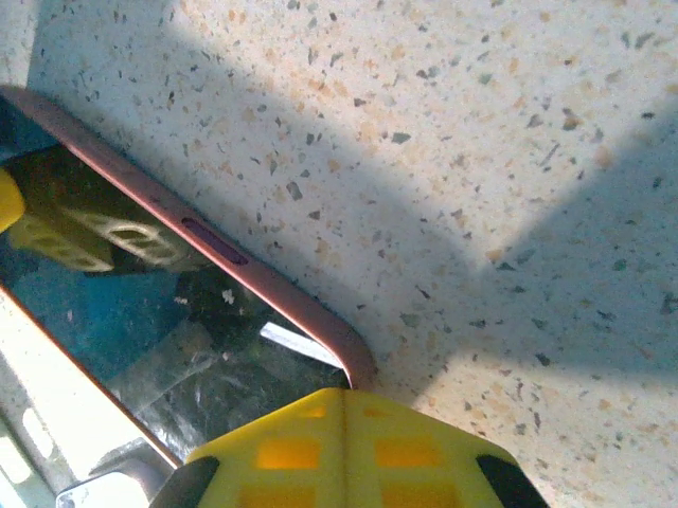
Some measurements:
**So how far is pixel (69,346) from pixel (125,427) (meters)?**
0.038 meters.

**Pixel (412,471) closer than pixel (125,427)? (yes/no)**
Yes.

**Depth reading at pixel (129,165) (meters)?**
0.119 meters.

**i need the depth for pixel (48,276)
In meters, please.**
0.135 meters.

**How far into the scene is pixel (70,385), counting from the camera (meters)?**
0.165 meters.

**does the camera sit more than 0.19 meters from pixel (69,346)
(yes/no)**
No.

**Is the separation between pixel (83,79) and the camera under 0.2 meters? (yes/no)**
Yes.

